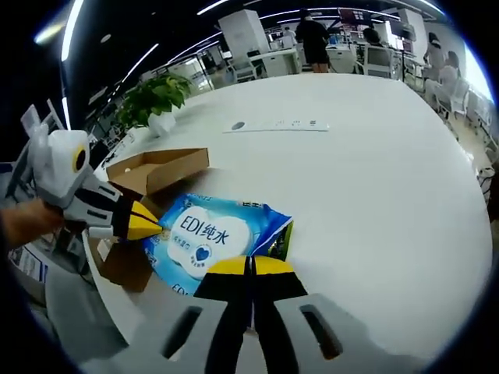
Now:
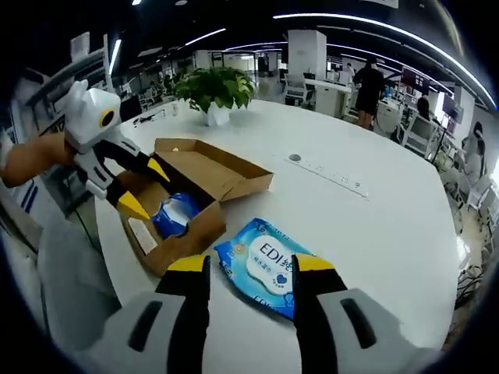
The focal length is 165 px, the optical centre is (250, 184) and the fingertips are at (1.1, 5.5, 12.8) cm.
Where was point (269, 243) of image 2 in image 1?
[190, 214]
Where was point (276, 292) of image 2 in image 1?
[194, 275]
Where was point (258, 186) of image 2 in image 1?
[193, 167]
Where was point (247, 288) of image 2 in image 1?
[168, 276]
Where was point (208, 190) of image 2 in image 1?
[140, 191]
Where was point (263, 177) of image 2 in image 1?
[189, 155]
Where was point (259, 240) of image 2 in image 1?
[182, 216]
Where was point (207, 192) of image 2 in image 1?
[140, 193]
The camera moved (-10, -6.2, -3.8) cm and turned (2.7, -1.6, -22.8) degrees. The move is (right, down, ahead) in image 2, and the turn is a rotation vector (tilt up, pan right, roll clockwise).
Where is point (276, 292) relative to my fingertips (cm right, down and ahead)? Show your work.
Same point in image 1: (194, 275)
Lens distortion: too large to triangulate
Estimated depth ≈ 19.0 cm
Right of the camera ≈ 3.7 cm
Down from the camera ≈ 15.0 cm
Offset = (right, down, depth) − fingertips = (3.7, 15.0, 19.0) − (1.1, 5.5, 12.8) = (2.6, 9.5, 6.2) cm
Would closing now pinch that exact spot? no
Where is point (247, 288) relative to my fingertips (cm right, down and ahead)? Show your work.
Same point in image 1: (168, 276)
Lens distortion: too large to triangulate
Estimated depth ≈ 19.9 cm
Right of the camera ≈ -0.4 cm
Down from the camera ≈ 14.8 cm
Offset = (right, down, depth) − fingertips = (-0.4, 14.8, 19.9) − (1.1, 5.5, 12.8) = (-1.5, 9.3, 7.1) cm
Would closing now pinch that exact spot? no
